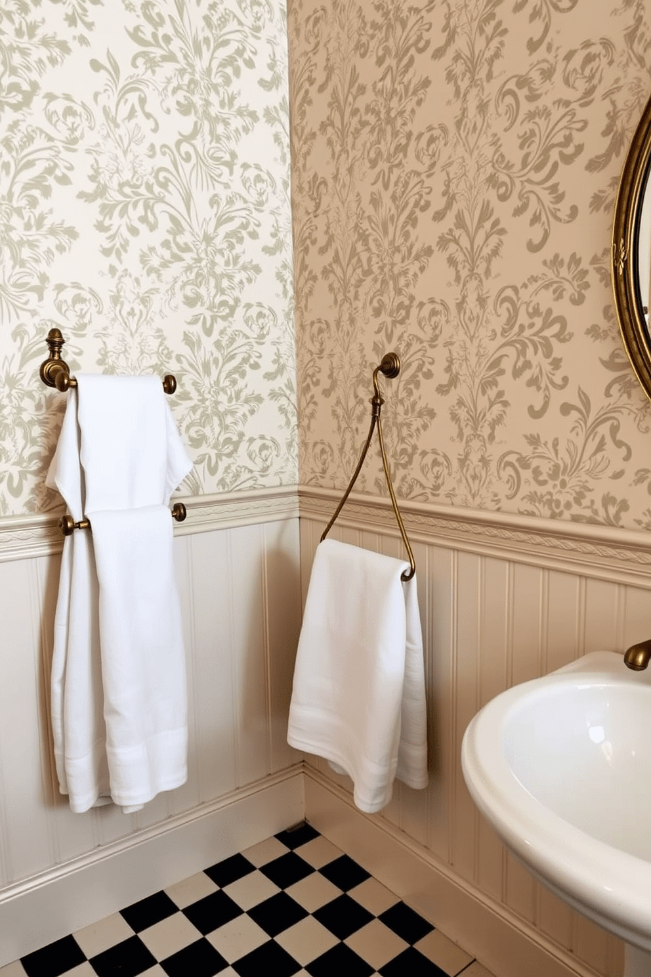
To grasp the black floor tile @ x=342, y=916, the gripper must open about 0.09 meters.
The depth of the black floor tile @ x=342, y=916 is 1.89 meters.
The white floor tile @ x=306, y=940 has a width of 0.08 meters.
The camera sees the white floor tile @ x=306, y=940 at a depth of 1.83 meters.
